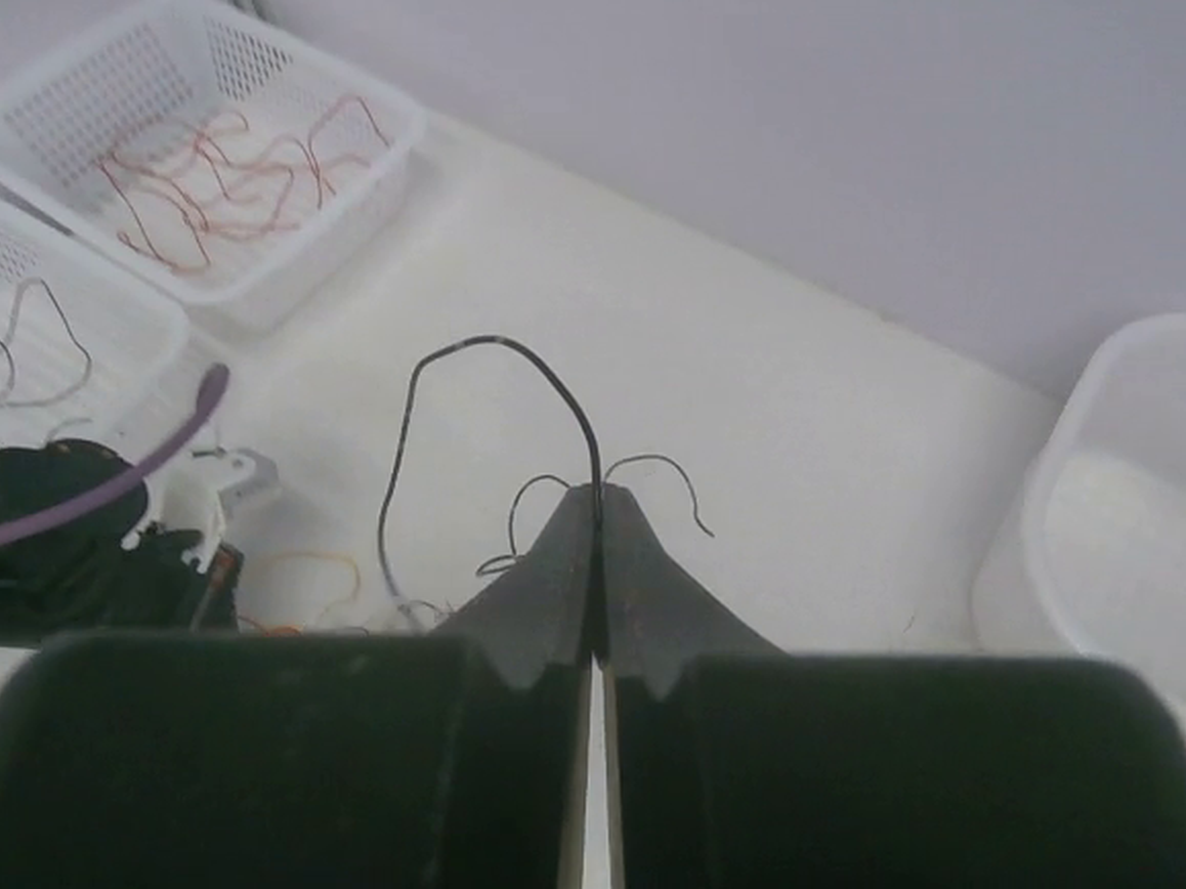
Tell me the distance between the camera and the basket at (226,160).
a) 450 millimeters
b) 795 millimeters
b
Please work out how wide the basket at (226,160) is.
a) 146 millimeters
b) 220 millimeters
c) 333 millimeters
c
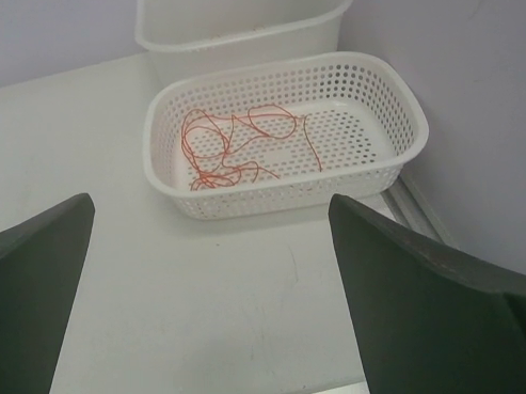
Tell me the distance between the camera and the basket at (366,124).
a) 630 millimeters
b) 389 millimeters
a
